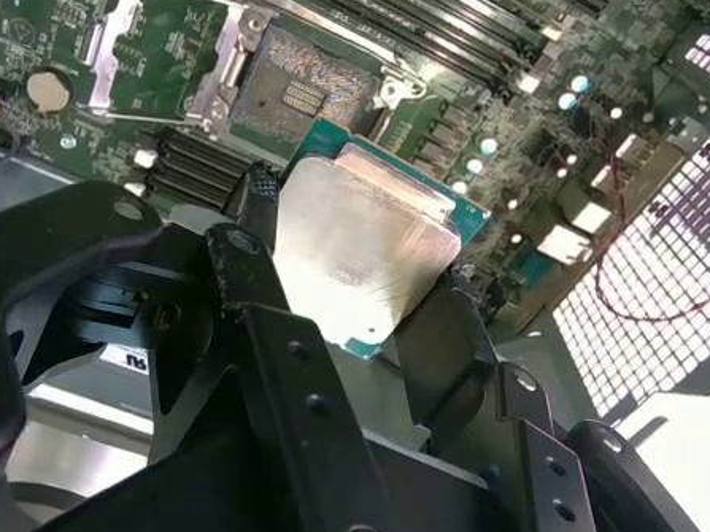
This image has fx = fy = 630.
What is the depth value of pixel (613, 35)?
Close to 29.9 centimeters.
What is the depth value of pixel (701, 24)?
Close to 29.0 centimeters.
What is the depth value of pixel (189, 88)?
Close to 30.3 centimeters.
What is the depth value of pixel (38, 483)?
Close to 35.9 centimeters.
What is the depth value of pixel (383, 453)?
Close to 8.4 centimeters.
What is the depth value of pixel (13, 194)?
Close to 29.3 centimeters.
